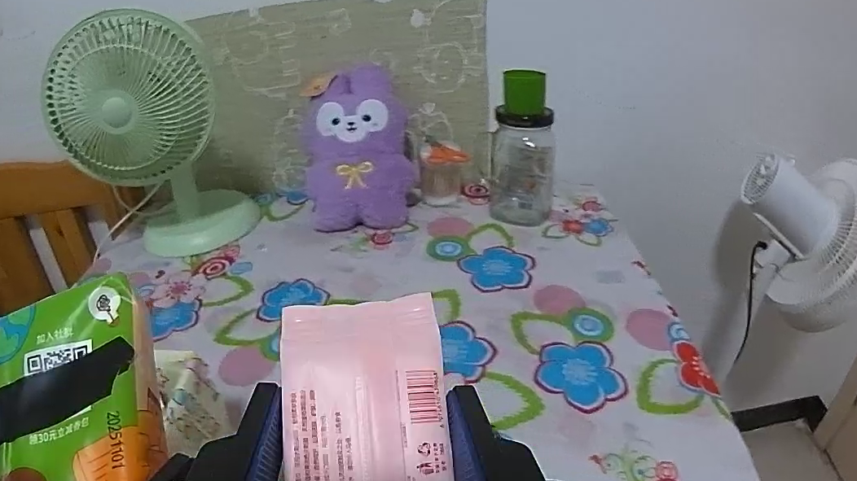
**The green pack is where the purple plush toy has to end up. Which way does it move, left or right?**
left

**Is the width of the purple plush toy shorter than 20 centimetres? (yes/no)**
yes

**Which way, closer to the camera or farther from it, must the green pack be carried to arrive at the purple plush toy?**
farther

**Should the purple plush toy go down or up in the frame in order to reach the green pack?**
down

